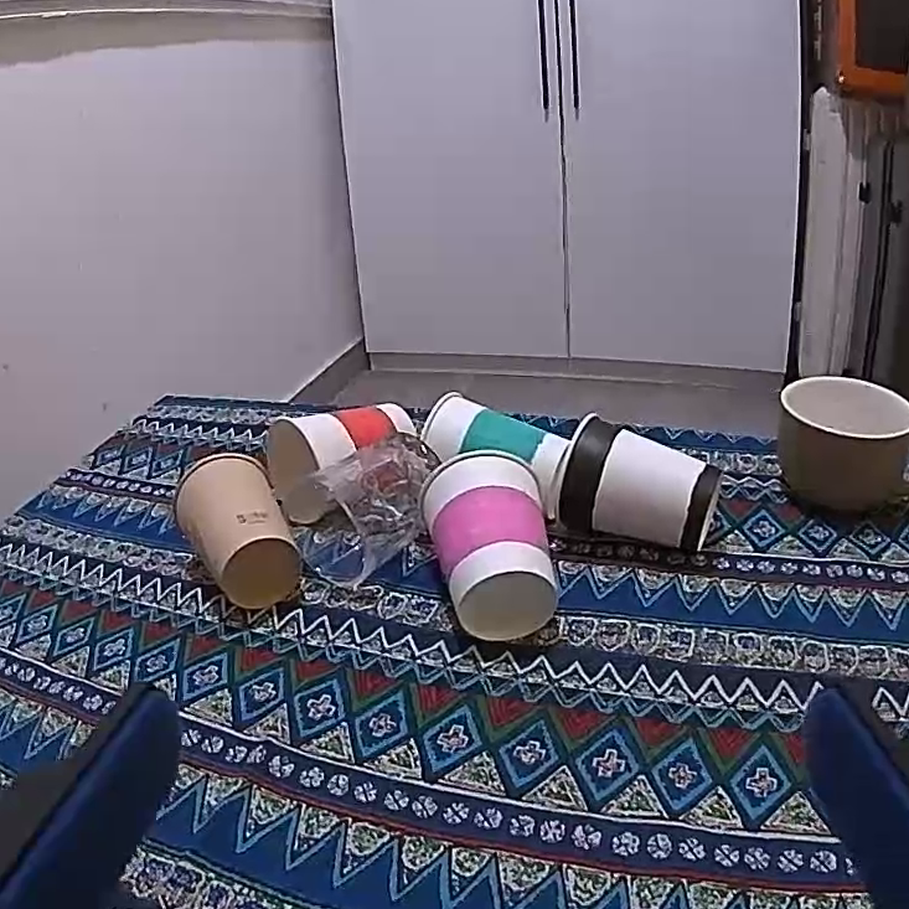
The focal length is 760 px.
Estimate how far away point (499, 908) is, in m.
0.268
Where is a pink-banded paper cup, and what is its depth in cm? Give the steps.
Location: (483, 501)
Endpoints: (465, 452), (523, 636)
Span in pixels = √((523 − 465)² + (636 − 452)²) = 193 px
True span ≈ 11.1 cm
Depth = focal length × true span / span in pixels = 760 × 11.1 / 193 = 43.7 cm
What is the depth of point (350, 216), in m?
1.724
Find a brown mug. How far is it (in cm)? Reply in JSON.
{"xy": [835, 468], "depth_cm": 46.5}
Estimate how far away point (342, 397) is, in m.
1.757
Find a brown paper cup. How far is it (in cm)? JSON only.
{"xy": [228, 512], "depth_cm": 43.2}
